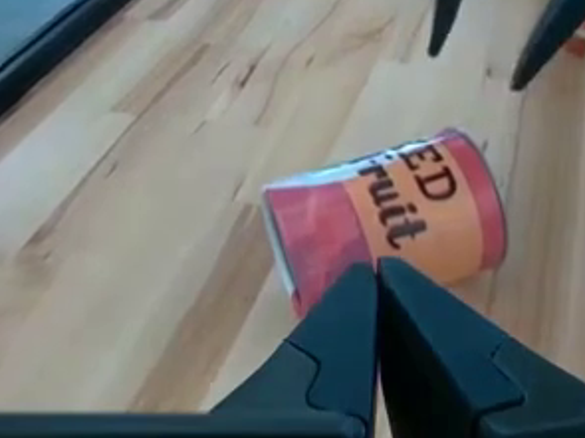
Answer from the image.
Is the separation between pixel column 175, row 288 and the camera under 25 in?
Yep
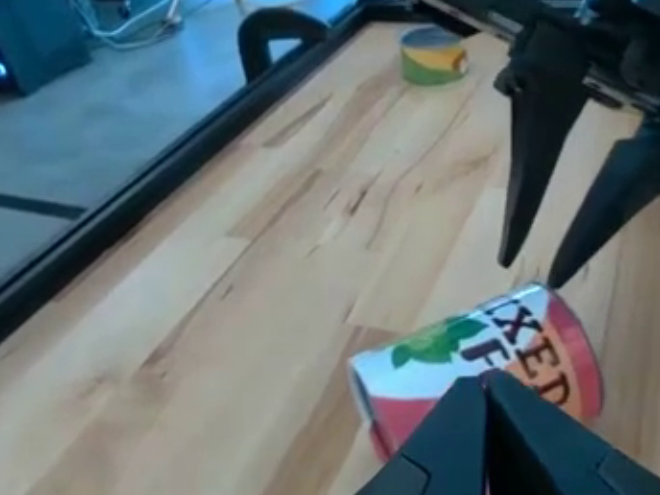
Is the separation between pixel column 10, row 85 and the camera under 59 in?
Nope
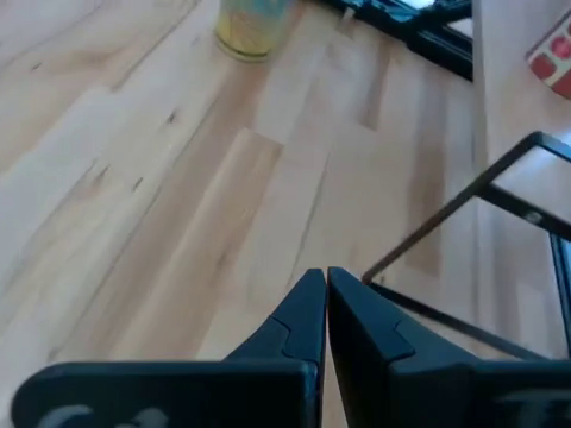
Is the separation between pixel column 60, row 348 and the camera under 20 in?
Yep
